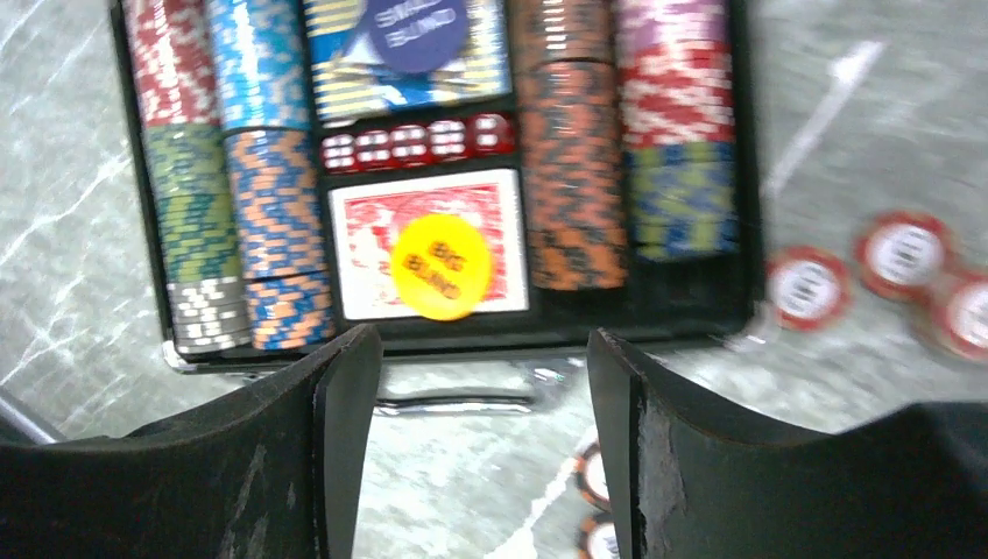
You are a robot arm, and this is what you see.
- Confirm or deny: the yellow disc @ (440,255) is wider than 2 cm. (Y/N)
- Y
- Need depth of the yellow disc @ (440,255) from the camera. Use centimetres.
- 23.0 cm
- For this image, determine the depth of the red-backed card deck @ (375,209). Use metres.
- 0.243 m
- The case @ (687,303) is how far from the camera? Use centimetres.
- 22.5 cm
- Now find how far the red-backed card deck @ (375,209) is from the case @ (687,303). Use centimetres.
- 15.1 cm
